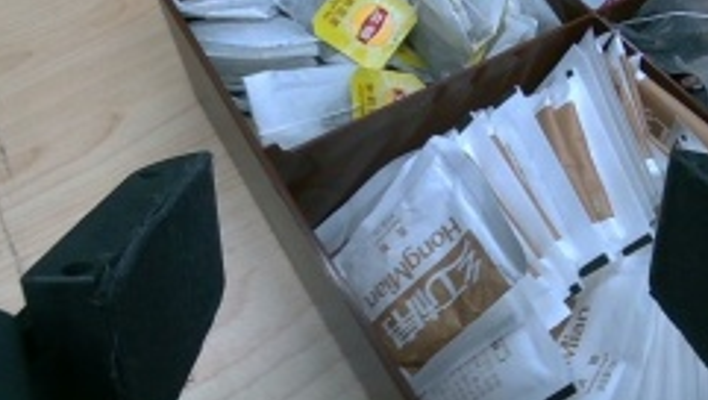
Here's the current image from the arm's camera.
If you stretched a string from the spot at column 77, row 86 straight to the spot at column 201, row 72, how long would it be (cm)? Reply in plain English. The estimated distance from the spot at column 201, row 72 to the spot at column 77, row 86 is 10.4 centimetres.
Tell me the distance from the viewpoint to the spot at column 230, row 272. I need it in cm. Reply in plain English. The spot at column 230, row 272 has a depth from the camera of 22.9 centimetres.
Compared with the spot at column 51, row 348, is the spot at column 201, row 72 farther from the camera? Yes.
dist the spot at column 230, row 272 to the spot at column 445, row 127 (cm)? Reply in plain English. The Euclidean distance from the spot at column 230, row 272 to the spot at column 445, row 127 measures 9.0 centimetres.
